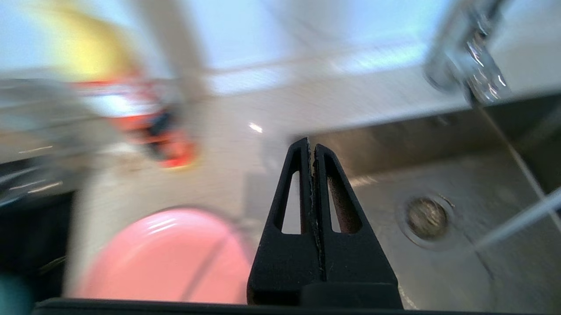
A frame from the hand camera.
[request] Say the depth of the surface at (418, 125). Report lengths in cm. Number only.
[reply] 46.0
[request] depth of the surface at (62, 273)
Report lengths in cm. Number only.
[reply] 33.1
[request] Compared to the surface at (111, 36), how much farther from the lens is the surface at (176, 18) (cm)? Number only.
[reply] 11.0
[request] Tell me if the surface at (104, 235) is farther away than the surface at (514, 161).
[reply] No.
[request] Please tell me the depth of the surface at (180, 141) as seen from the camera. Report lengths in cm. Number only.
[reply] 33.3
